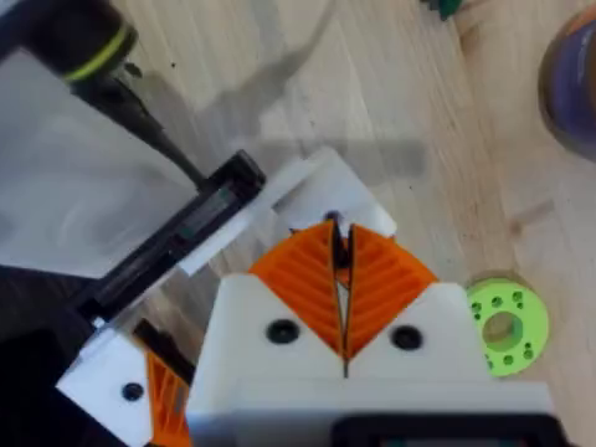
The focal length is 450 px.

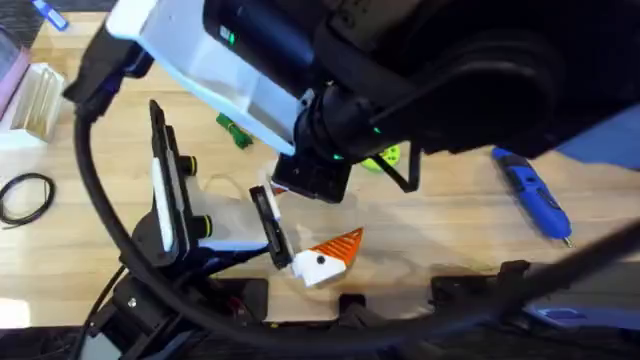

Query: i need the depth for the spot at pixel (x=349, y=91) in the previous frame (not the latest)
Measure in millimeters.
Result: 378 millimeters
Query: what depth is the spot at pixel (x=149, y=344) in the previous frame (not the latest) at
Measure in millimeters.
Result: 242 millimeters
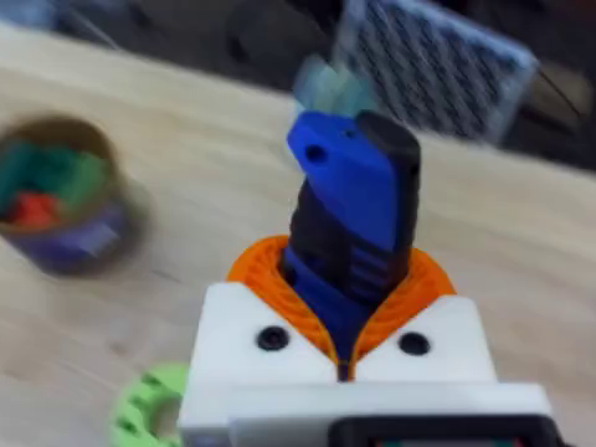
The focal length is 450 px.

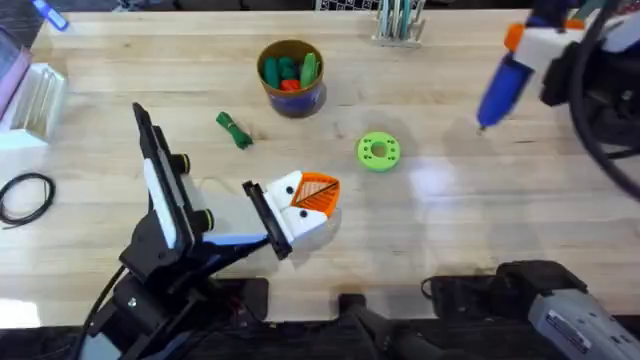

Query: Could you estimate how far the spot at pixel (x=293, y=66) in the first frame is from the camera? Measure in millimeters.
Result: 375 millimeters
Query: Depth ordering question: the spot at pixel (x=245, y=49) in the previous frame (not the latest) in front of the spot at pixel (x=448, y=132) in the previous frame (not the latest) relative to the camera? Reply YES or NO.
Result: NO
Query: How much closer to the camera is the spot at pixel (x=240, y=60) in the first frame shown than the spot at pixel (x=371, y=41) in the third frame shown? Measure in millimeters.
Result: 1160 millimeters
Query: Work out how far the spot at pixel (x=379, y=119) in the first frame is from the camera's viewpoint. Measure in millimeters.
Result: 382 millimeters
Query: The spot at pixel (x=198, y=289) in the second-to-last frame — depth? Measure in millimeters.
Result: 492 millimeters
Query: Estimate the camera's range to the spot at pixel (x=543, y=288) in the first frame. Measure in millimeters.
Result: 408 millimeters
